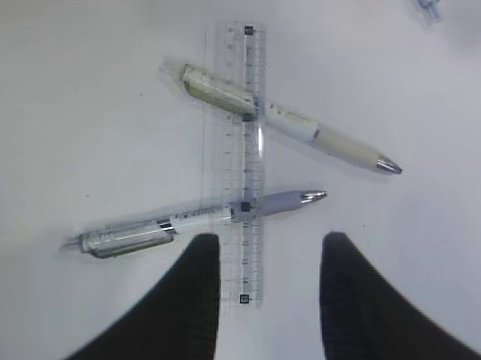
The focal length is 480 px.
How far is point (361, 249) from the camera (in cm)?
28.0
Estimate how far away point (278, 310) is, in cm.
27.4
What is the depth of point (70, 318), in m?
0.267
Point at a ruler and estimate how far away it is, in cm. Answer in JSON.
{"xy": [234, 138], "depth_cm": 27.7}
